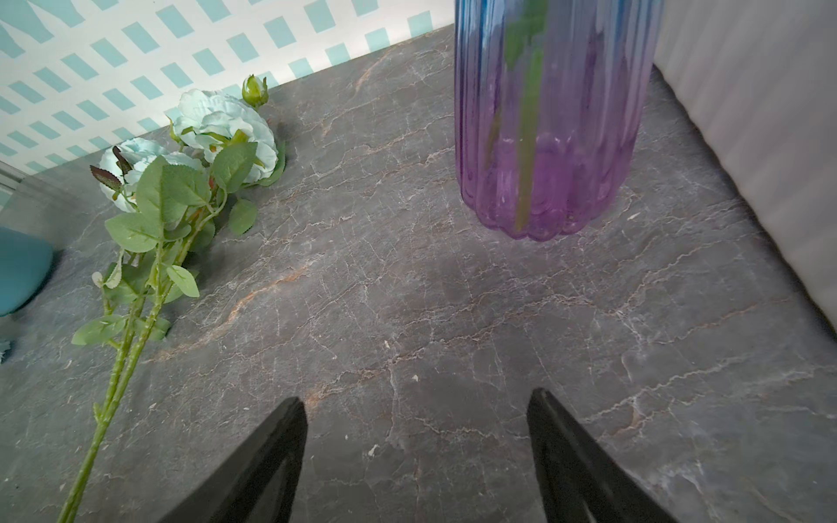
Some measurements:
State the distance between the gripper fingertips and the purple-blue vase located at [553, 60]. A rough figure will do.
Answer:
Something like 0.15 m.
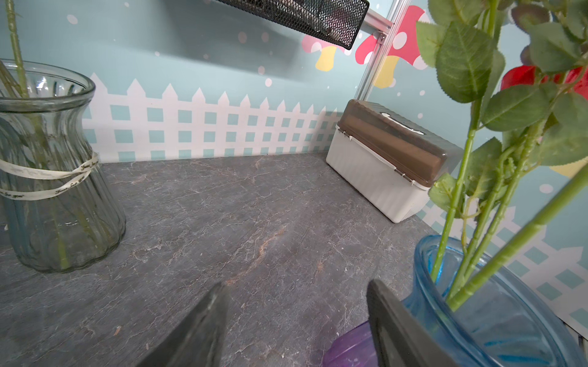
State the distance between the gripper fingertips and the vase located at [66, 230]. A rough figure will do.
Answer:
Something like 0.30 m.
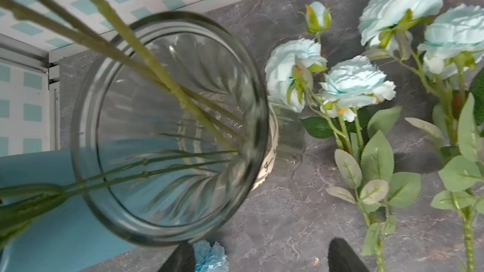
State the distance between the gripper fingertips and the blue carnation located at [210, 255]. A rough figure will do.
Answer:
Something like 0.23 m.
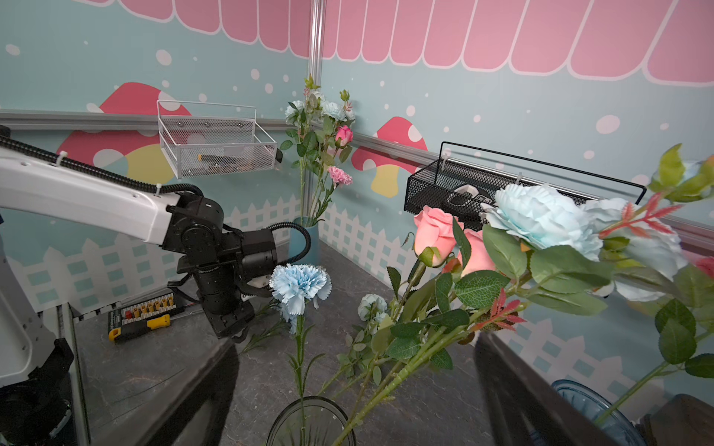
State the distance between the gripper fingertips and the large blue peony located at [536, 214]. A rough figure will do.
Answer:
Something like 0.15 m.
